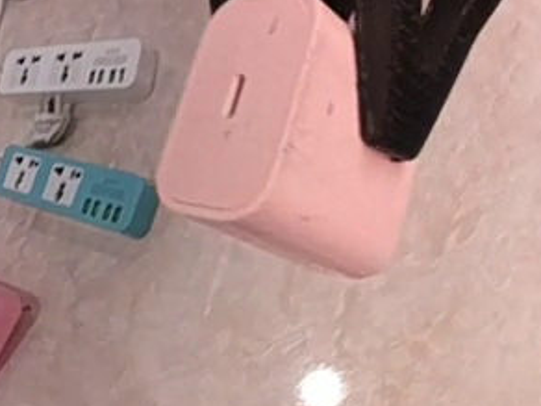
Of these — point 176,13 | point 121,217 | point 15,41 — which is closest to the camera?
point 121,217

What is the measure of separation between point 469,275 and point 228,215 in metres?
0.391

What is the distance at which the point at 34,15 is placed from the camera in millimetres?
653

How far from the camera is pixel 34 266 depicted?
567 mm

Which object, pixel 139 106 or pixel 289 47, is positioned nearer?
pixel 289 47

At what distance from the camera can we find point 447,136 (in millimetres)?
489

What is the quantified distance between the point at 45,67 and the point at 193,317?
281mm

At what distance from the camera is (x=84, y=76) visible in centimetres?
57.0

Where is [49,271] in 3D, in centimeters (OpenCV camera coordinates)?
(-19.6, 6.3, 56.0)

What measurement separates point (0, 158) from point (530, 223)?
486 millimetres

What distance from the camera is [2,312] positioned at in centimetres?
51.8

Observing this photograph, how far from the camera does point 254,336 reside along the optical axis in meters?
0.492

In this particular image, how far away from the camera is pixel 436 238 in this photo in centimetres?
47.2

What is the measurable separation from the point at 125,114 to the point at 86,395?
254mm

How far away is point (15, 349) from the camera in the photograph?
549mm

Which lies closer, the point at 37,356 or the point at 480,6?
the point at 480,6

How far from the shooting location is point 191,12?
1.935 feet

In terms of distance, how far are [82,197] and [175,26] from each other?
183mm

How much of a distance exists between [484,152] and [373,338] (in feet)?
0.522

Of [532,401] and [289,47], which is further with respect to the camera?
[532,401]

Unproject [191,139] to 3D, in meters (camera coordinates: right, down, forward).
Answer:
(-0.013, -0.010, 0.108)

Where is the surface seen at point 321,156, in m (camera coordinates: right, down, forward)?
(0.008, -0.007, 0.103)

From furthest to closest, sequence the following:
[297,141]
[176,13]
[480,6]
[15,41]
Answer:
[15,41], [176,13], [480,6], [297,141]
